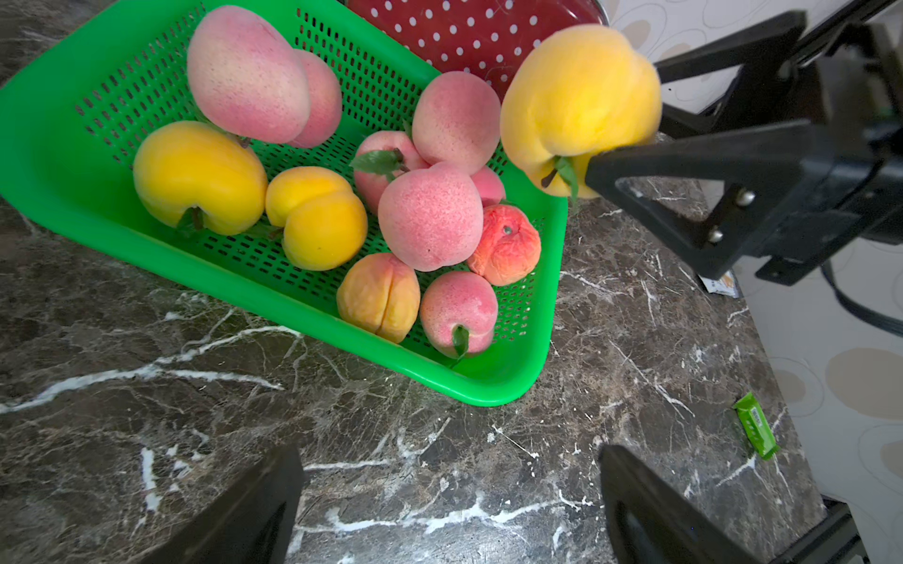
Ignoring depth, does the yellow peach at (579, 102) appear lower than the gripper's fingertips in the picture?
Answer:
no
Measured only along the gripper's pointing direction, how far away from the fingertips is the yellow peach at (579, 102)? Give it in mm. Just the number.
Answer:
103
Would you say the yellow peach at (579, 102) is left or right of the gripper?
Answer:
right
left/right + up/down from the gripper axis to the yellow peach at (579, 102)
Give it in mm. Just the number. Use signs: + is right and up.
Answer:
60, 91
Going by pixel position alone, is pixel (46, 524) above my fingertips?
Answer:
no
